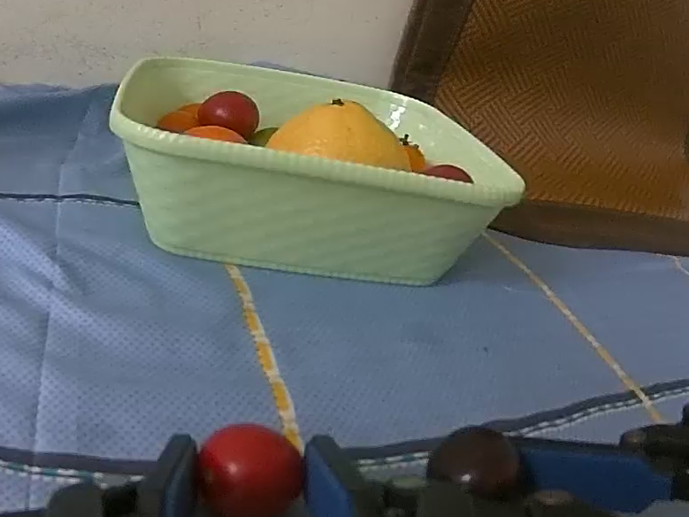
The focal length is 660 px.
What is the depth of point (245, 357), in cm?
21.5
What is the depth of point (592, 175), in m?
0.46
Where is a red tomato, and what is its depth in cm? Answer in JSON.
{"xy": [249, 467], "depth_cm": 14.1}
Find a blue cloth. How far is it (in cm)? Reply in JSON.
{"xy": [3, 335], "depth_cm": 20.0}
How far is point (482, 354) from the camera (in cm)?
24.3
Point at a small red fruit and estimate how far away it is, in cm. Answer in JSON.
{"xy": [230, 108], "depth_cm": 32.7}
